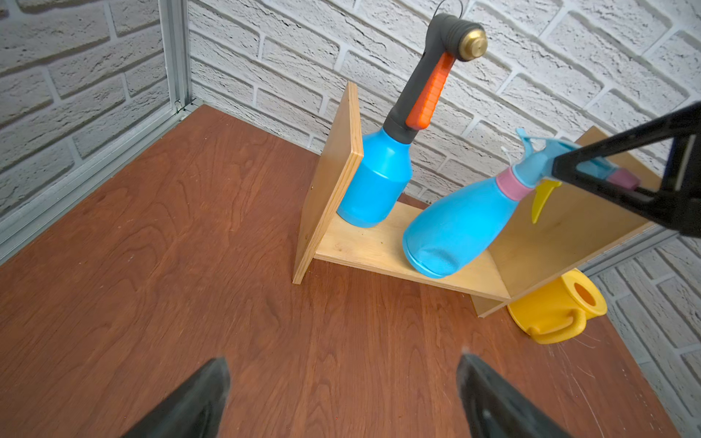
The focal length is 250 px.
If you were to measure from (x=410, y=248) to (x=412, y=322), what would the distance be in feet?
0.468

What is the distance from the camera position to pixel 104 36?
1.175ft

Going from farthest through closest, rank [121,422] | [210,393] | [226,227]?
[226,227] > [121,422] > [210,393]

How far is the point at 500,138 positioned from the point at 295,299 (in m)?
0.532

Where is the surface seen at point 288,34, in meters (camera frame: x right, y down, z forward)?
(-0.106, -0.339, 0.464)

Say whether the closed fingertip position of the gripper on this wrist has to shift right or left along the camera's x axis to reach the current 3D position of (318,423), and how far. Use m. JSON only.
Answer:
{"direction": "left", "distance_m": 0.029}

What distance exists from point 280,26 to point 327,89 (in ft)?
0.426

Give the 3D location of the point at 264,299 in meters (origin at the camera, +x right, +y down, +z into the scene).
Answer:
(-0.110, 0.094, 0.334)

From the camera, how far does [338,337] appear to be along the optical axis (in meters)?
0.341

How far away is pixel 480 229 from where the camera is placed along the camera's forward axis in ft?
0.843

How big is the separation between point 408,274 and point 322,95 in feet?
1.311

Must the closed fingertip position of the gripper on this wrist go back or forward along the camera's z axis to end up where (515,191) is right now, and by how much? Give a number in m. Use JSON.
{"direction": "forward", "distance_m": 0.130}

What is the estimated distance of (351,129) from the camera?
0.761ft

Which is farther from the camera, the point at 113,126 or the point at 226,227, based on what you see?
the point at 113,126

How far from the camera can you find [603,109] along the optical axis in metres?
0.478

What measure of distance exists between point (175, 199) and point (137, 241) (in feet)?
0.262

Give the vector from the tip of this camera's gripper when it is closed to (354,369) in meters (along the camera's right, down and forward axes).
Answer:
(0.013, 0.127, 0.229)

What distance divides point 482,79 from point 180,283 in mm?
595

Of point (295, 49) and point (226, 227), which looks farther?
point (295, 49)

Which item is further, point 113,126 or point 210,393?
point 113,126

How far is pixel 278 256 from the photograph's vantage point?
381mm

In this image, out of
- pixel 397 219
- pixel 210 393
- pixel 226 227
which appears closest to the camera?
pixel 210 393

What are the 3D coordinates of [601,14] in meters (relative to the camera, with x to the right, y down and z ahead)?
(0.405, -0.314, 0.390)

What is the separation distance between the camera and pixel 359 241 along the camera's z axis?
13.91 inches

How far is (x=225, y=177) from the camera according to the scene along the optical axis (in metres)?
0.436

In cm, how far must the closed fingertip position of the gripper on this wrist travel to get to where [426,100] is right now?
23.6

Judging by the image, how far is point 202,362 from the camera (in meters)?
0.270
